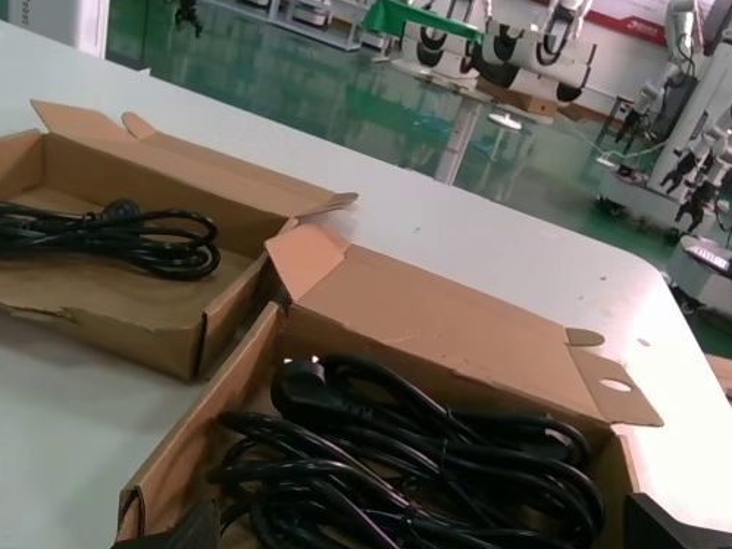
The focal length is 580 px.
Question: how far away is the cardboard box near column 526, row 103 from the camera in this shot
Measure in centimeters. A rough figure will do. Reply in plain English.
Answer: The distance between the lens and the cardboard box near column 526, row 103 is 165 cm.

